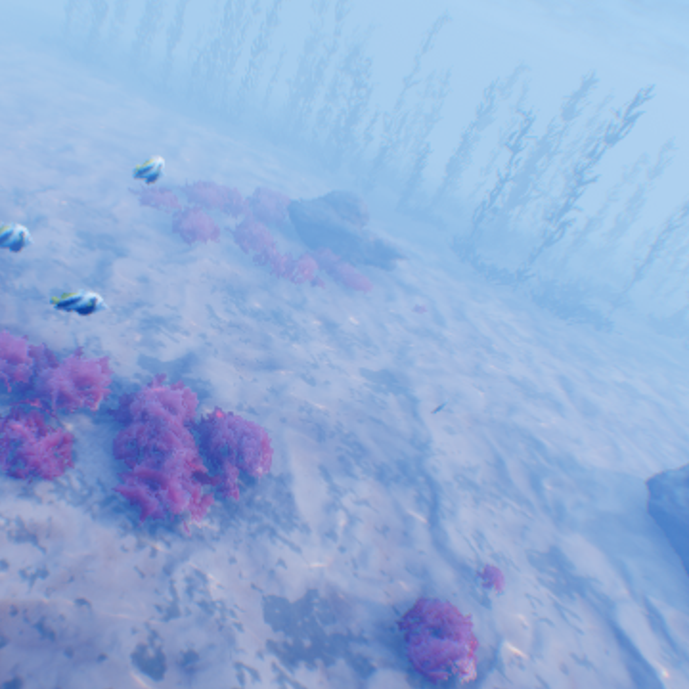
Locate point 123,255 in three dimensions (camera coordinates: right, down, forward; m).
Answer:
(-5.41, -2.14, 14.25)

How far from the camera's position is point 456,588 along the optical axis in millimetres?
9333

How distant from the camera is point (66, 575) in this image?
6.41 meters

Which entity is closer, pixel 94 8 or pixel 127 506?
pixel 127 506

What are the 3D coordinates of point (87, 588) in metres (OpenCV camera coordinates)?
(-2.90, 2.75, 6.37)

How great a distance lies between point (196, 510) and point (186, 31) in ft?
280

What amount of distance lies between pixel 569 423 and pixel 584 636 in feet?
25.1

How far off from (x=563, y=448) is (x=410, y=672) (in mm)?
8888

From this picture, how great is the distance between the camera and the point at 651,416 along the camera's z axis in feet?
65.3

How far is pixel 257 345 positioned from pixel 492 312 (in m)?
11.8

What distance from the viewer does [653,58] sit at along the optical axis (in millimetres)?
53319

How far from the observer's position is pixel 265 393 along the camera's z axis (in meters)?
11.7

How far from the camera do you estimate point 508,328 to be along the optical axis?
2183cm

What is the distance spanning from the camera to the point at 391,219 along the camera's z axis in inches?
1158

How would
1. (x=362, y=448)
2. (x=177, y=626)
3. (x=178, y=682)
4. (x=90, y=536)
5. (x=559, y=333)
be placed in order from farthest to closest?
(x=559, y=333) > (x=362, y=448) > (x=90, y=536) > (x=177, y=626) > (x=178, y=682)

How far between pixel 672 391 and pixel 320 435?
16.5 meters

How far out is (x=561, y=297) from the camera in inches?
1123

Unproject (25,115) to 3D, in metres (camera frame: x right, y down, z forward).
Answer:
(-11.49, -8.21, 20.71)

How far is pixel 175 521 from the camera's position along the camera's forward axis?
7.90 metres

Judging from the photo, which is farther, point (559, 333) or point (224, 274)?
point (559, 333)

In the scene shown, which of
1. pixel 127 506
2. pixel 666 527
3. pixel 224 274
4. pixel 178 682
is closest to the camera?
pixel 178 682

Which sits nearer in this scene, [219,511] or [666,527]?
[219,511]

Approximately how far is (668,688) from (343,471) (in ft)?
18.0
